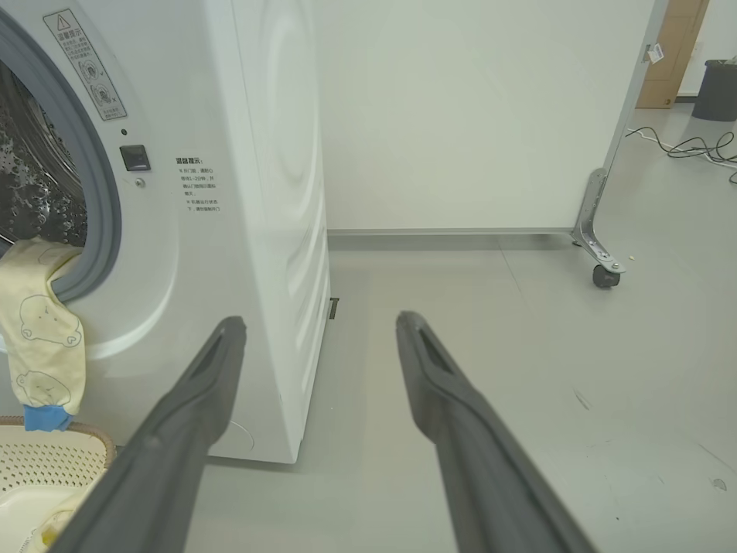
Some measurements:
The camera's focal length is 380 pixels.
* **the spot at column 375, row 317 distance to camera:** 33 in.
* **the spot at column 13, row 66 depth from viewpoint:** 10 in.
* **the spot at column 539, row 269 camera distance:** 39 in.
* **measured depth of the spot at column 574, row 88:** 33 in.
